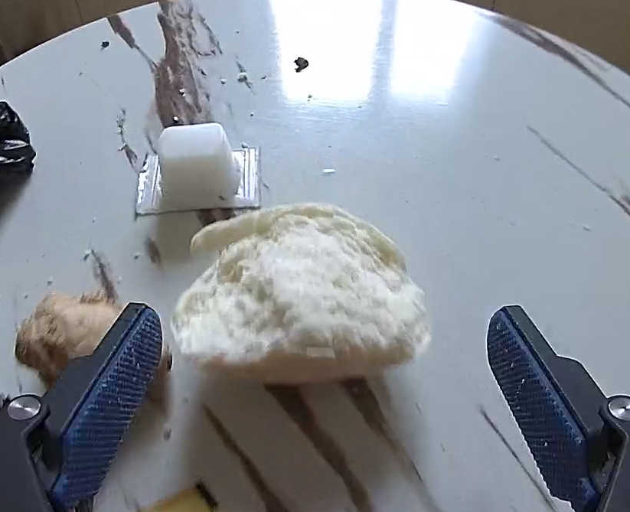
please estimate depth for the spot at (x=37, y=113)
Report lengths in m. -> 0.204 m
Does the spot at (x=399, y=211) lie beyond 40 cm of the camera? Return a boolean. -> false
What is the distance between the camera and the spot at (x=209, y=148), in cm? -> 16.0 cm
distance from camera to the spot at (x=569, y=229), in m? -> 0.169 m
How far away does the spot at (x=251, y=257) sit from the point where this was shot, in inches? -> 5.2 in
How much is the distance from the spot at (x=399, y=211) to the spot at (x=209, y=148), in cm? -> 7.3 cm
